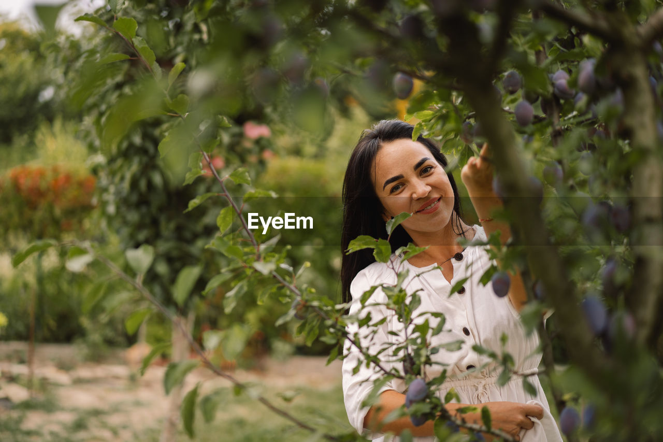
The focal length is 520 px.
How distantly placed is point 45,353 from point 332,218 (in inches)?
145

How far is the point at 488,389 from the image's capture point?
4.08 ft

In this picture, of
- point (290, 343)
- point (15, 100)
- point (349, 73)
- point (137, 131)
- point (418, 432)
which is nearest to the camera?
point (349, 73)

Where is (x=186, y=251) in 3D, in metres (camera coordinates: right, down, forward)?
(-0.80, 0.17, 2.89)

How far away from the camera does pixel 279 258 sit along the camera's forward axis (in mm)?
795

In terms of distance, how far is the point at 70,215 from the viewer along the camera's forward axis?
17.4 feet

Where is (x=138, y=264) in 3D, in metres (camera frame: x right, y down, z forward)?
(-0.26, 0.06, 0.71)

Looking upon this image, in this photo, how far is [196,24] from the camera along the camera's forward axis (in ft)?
7.79

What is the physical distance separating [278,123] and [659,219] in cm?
332

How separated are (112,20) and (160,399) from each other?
12.2 ft

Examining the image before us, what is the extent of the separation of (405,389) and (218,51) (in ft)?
3.29

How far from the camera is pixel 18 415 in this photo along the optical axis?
4.04m

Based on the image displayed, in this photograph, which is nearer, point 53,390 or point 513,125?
point 513,125

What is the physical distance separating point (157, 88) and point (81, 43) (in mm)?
2772

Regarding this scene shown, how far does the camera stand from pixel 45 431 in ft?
12.4

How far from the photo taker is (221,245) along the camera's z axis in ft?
2.64

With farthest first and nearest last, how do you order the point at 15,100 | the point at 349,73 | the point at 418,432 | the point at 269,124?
the point at 15,100 → the point at 269,124 → the point at 418,432 → the point at 349,73

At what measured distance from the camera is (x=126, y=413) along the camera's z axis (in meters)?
4.33

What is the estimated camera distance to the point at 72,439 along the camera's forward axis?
144 inches

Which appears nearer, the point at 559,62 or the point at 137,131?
the point at 559,62

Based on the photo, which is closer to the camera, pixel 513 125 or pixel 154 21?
pixel 154 21

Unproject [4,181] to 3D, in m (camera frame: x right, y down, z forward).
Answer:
(-3.20, -0.39, 5.13)

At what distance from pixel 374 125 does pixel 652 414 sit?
121 centimetres
